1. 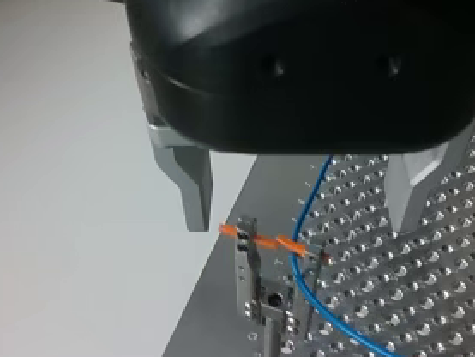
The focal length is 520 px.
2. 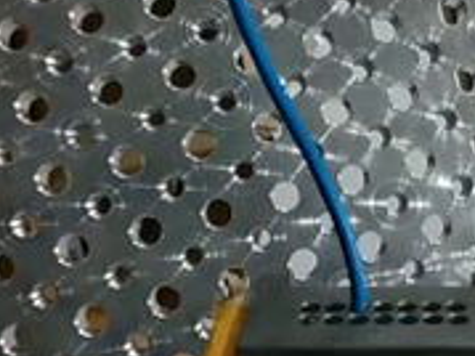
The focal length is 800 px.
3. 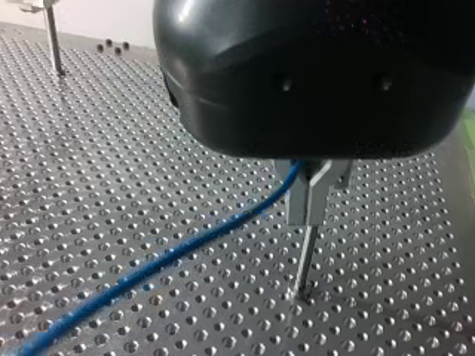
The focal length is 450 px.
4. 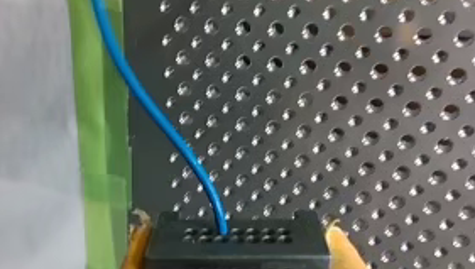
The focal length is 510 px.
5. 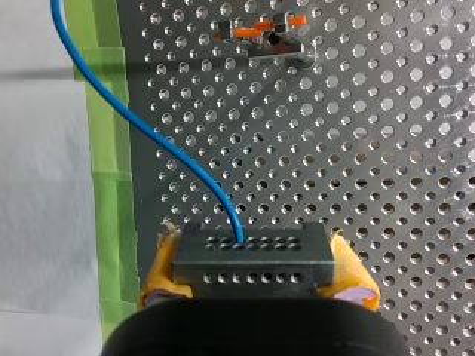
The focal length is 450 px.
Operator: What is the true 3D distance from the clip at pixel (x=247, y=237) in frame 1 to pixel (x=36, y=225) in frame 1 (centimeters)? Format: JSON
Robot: {"answer_cm": 26.4}
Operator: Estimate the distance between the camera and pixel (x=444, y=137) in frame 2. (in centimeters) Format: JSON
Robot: {"answer_cm": 22.6}
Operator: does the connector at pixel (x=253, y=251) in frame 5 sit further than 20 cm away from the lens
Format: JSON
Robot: {"answer": false}
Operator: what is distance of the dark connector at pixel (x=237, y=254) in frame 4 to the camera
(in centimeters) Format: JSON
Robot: {"answer_cm": 11.0}
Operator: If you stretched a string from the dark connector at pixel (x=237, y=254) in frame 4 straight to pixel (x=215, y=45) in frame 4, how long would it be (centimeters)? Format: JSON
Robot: {"answer_cm": 22.3}
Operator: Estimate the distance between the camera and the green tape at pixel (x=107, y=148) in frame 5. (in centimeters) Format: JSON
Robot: {"answer_cm": 40.7}
